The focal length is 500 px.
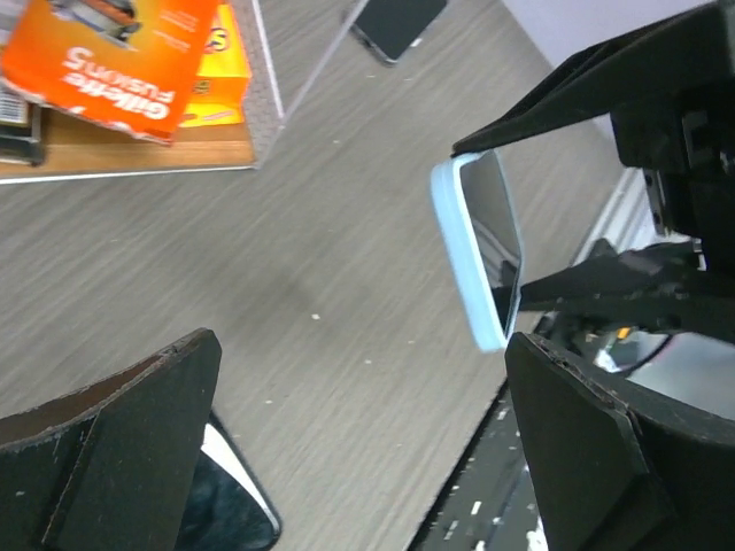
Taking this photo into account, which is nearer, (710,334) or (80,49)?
(710,334)

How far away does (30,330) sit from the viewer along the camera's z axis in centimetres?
33.0

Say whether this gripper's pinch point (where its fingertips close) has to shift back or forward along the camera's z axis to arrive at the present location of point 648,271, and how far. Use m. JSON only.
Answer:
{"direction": "forward", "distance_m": 0.071}

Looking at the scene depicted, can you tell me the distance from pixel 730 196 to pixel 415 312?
31.9cm

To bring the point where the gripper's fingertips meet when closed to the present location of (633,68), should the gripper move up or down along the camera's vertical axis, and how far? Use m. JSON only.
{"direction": "up", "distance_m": 0.091}

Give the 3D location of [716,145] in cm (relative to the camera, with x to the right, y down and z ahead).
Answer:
(13.7, -5.1, 19.0)

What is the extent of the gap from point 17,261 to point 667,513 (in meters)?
0.39

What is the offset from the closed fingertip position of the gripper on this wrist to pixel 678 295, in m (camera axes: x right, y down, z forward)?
(0.122, -0.011, 0.042)

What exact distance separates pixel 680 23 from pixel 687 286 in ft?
0.33

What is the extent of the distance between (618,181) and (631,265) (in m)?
0.54

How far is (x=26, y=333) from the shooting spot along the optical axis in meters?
0.33

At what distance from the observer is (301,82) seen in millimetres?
479

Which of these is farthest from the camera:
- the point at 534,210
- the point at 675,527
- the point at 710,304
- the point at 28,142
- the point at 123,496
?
the point at 534,210

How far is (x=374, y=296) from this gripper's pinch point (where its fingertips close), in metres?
0.31

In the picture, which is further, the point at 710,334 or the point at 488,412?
the point at 488,412

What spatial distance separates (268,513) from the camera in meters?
0.36

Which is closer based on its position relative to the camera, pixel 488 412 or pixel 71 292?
pixel 71 292

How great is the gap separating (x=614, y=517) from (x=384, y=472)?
1.195ft

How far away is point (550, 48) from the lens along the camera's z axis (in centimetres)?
68.5

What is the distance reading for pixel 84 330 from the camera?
0.34 m

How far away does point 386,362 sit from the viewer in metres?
0.45

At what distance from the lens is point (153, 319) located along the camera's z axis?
36.7 cm

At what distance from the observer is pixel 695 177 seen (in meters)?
0.20

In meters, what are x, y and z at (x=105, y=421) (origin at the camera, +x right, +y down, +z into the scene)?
(-0.044, 0.025, 0.084)

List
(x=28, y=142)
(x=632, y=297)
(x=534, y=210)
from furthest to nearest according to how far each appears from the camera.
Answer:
1. (x=534, y=210)
2. (x=28, y=142)
3. (x=632, y=297)

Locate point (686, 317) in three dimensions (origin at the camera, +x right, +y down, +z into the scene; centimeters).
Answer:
(12.6, 1.7, 19.2)

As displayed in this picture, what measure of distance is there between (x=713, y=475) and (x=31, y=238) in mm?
397
